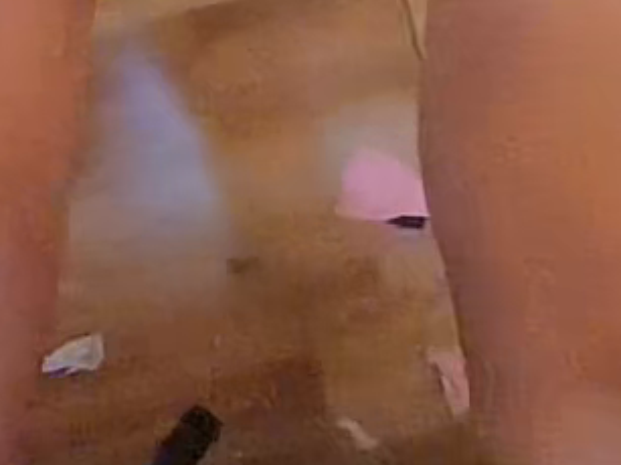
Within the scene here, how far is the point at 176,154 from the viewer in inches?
27.38

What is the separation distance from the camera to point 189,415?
2.351ft

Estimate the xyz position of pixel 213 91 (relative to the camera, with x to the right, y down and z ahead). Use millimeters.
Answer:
(-59, -86, 690)

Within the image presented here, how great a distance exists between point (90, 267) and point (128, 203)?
0.151 ft

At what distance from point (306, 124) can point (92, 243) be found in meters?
0.151

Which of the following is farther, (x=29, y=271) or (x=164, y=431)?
(x=164, y=431)

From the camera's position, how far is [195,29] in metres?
0.679

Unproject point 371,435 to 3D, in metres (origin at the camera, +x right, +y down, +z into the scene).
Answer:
(0.039, 0.131, 0.735)

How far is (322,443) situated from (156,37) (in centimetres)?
27.8

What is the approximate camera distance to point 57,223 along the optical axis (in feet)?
1.188

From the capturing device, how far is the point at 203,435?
0.720m

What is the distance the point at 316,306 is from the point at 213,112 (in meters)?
0.140

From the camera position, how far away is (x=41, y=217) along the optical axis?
35.3 cm

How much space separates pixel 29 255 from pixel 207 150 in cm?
35.6

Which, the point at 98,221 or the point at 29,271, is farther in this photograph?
the point at 98,221

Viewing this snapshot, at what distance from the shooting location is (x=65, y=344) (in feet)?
2.226

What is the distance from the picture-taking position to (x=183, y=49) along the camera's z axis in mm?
681

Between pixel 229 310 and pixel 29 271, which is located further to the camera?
pixel 229 310

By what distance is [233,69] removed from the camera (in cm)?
68.8

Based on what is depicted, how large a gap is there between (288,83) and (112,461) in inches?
10.16

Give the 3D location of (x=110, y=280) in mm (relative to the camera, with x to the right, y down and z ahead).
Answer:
(-123, 29, 694)
